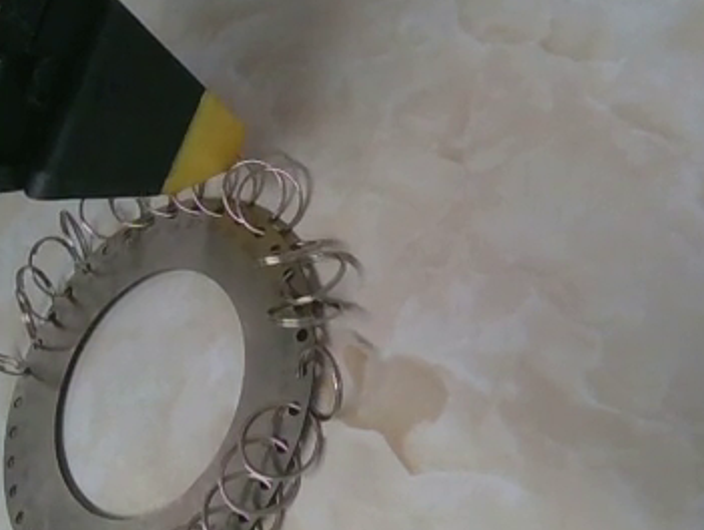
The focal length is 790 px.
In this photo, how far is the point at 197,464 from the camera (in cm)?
25.1

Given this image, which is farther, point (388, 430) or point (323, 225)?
point (323, 225)

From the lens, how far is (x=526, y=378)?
202 mm

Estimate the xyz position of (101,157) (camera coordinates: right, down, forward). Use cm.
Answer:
(-7.0, -3.0, 23.6)

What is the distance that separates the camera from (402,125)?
261 mm

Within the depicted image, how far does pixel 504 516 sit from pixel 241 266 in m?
0.13

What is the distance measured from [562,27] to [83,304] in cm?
20.1

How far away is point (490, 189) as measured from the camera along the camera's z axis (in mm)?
232

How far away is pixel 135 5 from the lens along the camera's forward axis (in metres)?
0.38

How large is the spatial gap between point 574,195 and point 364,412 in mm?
85

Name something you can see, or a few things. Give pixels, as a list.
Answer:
- keyring (271, 368)

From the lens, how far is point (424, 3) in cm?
27.8

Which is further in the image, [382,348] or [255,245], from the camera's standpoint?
[255,245]

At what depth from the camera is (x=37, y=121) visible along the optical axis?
0.757ft

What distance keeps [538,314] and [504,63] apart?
86 mm

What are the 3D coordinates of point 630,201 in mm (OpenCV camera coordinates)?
(74, -17, 205)

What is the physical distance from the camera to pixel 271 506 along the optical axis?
230 mm

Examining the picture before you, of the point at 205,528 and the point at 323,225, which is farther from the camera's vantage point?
the point at 323,225
